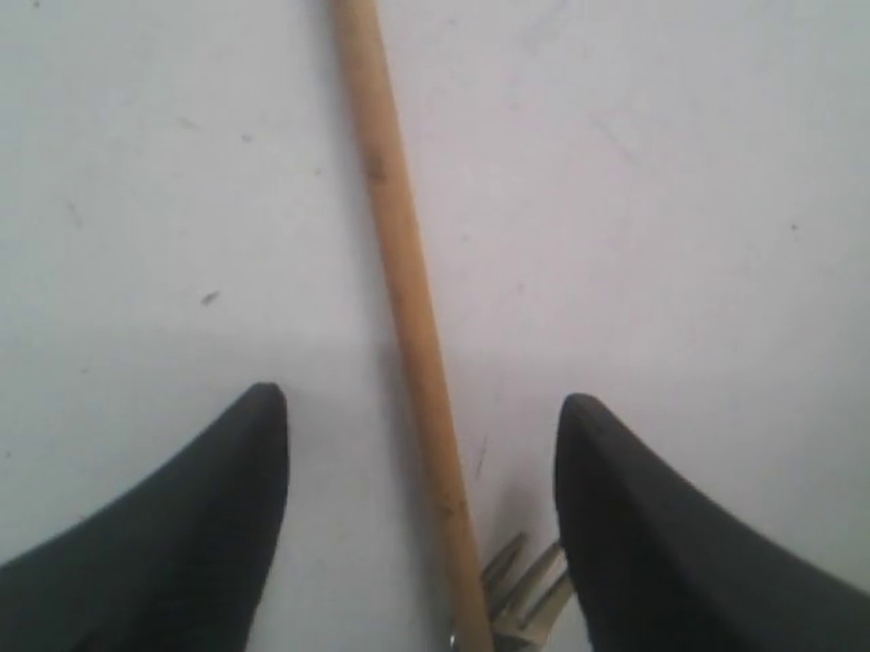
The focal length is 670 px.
<question>To aim at the metal fork, where should the TCP go, across and up or down?</question>
<answer>21 millimetres right, 55 millimetres down</answer>
<question>At what distance from the camera does the metal fork appear?</question>
<answer>157 millimetres</answer>
